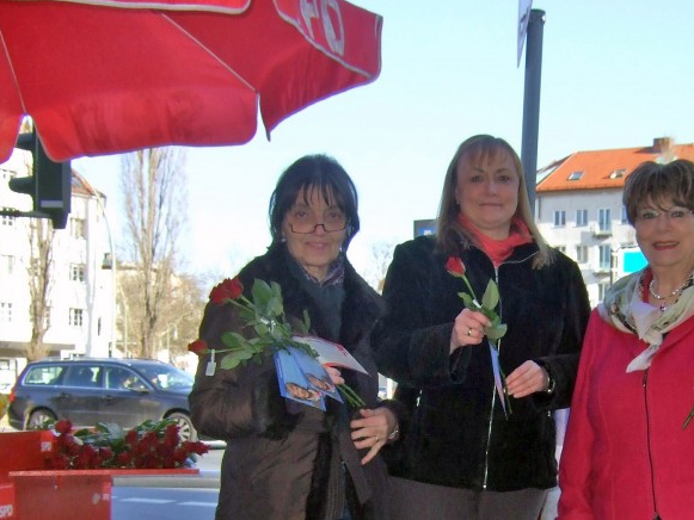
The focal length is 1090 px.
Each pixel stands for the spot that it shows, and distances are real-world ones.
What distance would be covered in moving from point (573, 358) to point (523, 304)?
0.22 m

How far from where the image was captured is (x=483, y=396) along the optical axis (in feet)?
10.9

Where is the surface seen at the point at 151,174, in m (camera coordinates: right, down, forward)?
(-6.59, -2.88, 36.71)

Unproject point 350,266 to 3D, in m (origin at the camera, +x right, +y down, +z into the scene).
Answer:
(0.01, 0.02, 3.59)

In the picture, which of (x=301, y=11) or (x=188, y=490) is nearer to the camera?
(x=301, y=11)

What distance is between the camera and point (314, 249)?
3.43 metres

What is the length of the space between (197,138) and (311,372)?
1618mm

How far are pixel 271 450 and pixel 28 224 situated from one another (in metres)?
34.0

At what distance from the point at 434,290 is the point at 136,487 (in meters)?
11.7

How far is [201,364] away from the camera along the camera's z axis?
3184 millimetres

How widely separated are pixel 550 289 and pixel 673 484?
0.78 metres

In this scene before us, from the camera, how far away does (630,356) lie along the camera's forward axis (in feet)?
10.1

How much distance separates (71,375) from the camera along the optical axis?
18.4m

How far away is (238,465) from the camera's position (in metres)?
3.19

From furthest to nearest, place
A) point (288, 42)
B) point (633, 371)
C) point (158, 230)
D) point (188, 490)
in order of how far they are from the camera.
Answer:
point (158, 230)
point (188, 490)
point (288, 42)
point (633, 371)

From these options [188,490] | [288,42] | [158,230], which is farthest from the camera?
[158,230]

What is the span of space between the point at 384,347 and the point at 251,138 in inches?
48.7

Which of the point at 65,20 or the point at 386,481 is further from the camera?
the point at 65,20

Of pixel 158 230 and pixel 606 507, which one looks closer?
pixel 606 507

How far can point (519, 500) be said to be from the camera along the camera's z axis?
132 inches

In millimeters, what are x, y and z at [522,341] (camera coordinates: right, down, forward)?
(546, 255, 3383)

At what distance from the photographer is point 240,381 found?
315 cm

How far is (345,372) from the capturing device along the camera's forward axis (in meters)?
3.35
